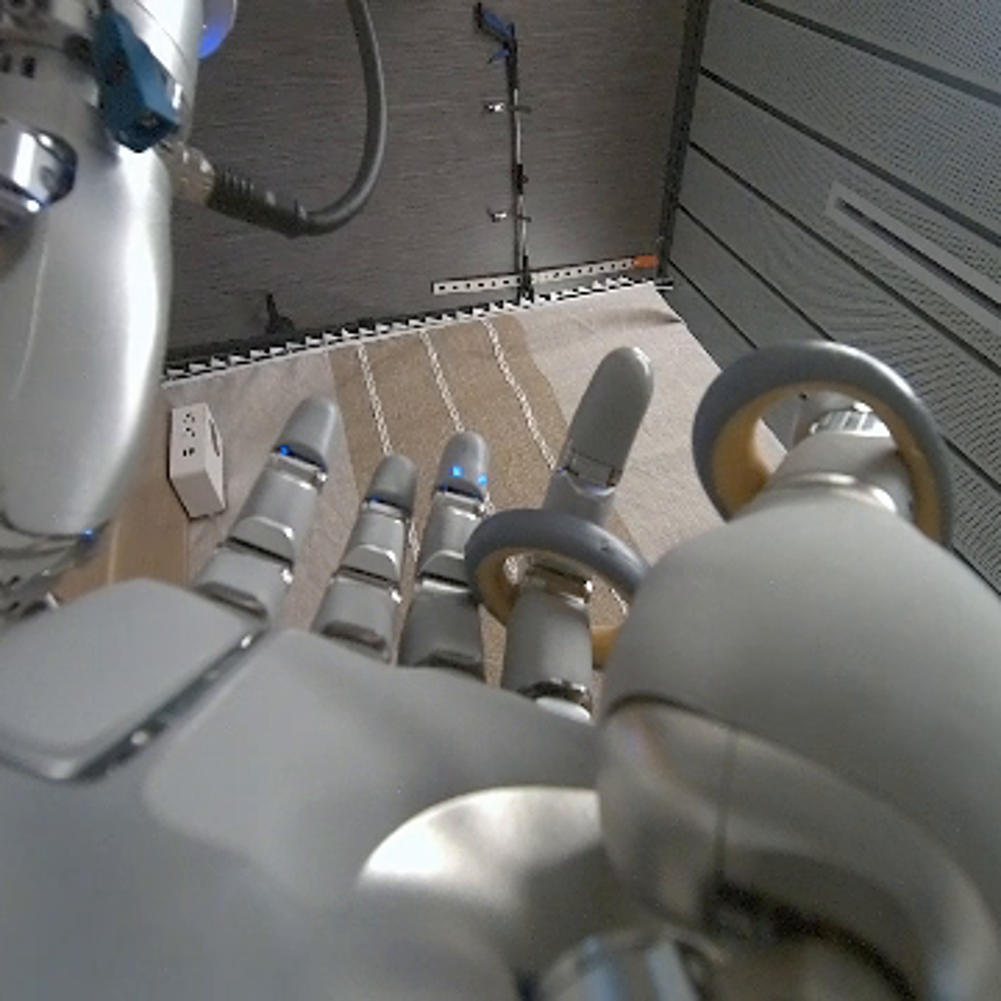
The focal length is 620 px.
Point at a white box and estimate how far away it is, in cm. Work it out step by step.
Pixel: (193, 460)
Edge pixels: (197, 404), (197, 515)
Size in pixels = 515 - 404 = 111 px
True size: about 15.7 cm
Depth = focal length * true size / size in pixels = 620 * 15.7 / 111 = 87.7 cm
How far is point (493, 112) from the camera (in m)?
1.91
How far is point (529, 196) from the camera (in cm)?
211.2
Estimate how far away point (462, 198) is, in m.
2.03
